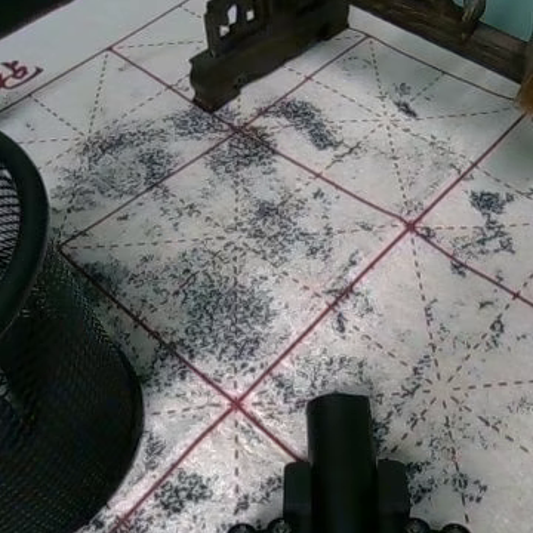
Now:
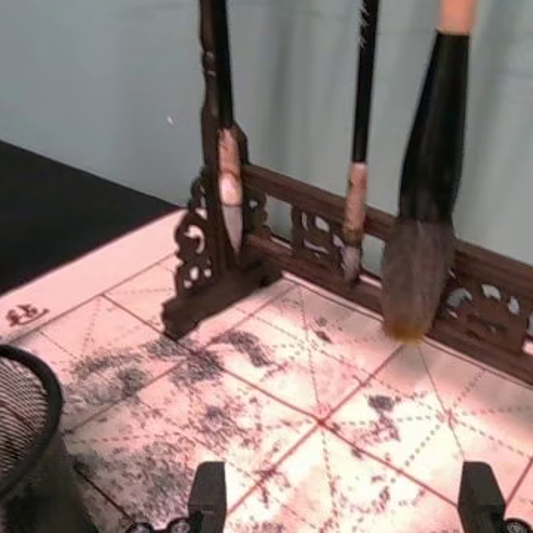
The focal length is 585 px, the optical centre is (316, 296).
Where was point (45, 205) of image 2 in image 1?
out of view
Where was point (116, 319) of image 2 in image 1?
[130, 81]
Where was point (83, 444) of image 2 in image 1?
[101, 251]
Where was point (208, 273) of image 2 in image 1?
[250, 14]
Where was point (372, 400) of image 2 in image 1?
[475, 198]
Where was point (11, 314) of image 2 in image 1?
out of view
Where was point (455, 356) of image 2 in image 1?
out of view
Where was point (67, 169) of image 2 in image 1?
out of view
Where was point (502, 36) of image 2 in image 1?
out of view
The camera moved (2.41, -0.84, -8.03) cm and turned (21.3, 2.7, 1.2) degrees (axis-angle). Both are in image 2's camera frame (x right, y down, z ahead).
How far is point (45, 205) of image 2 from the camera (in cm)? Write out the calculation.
In image 1: out of view, so can't triangulate
Depth ≈ 51.6 cm
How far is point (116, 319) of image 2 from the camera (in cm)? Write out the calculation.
In image 1: (130, 81)
Lens distortion: small
Without the rotation = (130, 81) rotated by (-21.3, -2.7, -1.2) degrees = (109, 310)
Disparity in y = 310 - 319 = -9 px, too small to triangulate
Depth ≈ 38.3 cm
